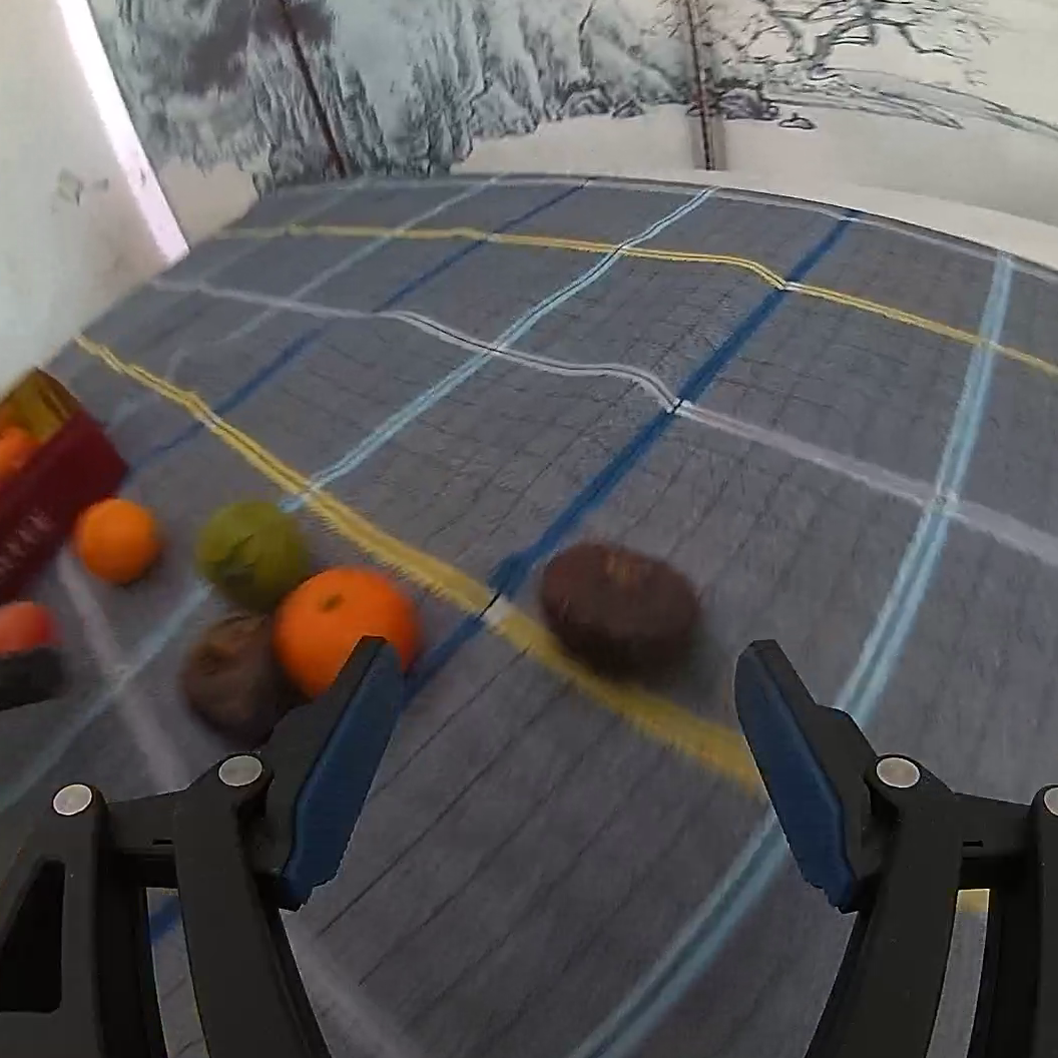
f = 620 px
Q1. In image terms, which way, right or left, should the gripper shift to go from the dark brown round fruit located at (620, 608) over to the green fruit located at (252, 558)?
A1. left

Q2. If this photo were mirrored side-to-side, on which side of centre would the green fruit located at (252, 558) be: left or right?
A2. right

